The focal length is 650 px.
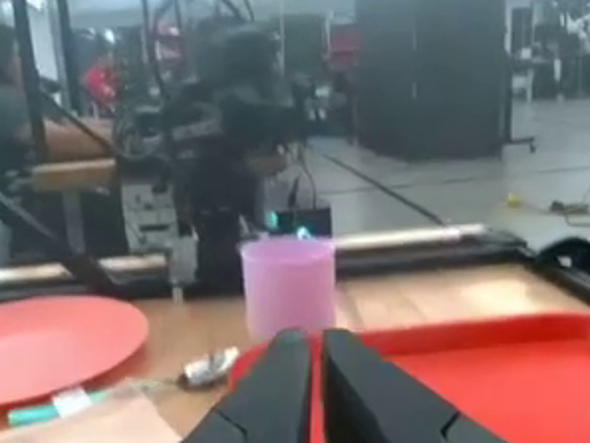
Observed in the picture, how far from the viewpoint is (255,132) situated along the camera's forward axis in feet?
1.913

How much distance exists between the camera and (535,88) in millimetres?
5276

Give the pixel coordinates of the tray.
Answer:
(571, 410)

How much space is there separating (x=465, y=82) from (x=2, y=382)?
203.98 inches

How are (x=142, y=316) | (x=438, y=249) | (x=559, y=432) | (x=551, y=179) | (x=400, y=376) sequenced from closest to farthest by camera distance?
1. (x=400, y=376)
2. (x=559, y=432)
3. (x=142, y=316)
4. (x=438, y=249)
5. (x=551, y=179)

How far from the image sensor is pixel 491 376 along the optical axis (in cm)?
52.5

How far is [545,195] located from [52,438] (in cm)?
471.0

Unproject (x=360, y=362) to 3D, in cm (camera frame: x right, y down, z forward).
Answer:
(0.9, 1.9, 8.8)

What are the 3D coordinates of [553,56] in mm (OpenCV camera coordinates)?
(1982, -1267, 5182)

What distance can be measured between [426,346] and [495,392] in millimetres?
87

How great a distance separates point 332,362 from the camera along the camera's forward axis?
0.303 feet

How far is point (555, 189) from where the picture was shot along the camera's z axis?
4.874 meters

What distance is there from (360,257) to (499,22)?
15.859ft

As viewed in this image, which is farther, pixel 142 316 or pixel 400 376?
pixel 142 316

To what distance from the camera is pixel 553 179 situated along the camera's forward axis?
507.7 cm

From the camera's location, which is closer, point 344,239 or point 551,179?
point 344,239

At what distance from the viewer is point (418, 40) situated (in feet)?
17.158

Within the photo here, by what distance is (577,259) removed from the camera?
766mm
